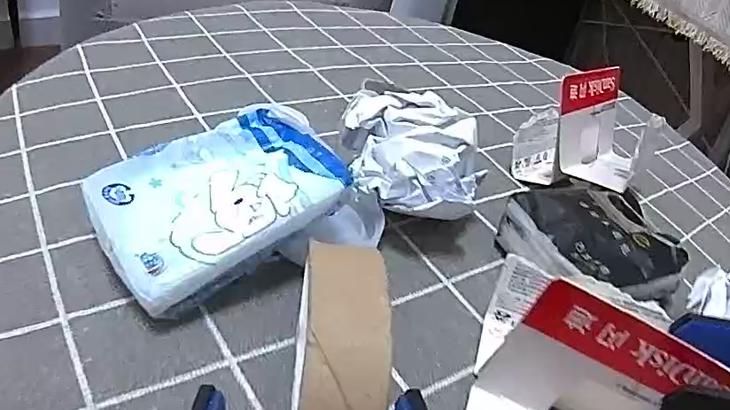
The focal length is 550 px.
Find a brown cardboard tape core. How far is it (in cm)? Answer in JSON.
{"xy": [342, 351], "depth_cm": 12.4}
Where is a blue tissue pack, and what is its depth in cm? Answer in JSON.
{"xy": [216, 210], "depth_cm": 16.0}
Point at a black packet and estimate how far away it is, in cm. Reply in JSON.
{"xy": [588, 236], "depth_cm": 17.9}
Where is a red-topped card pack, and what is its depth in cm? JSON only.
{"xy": [588, 121], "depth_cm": 23.4}
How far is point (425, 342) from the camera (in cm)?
16.5
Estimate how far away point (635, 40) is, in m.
1.298
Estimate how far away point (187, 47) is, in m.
0.298
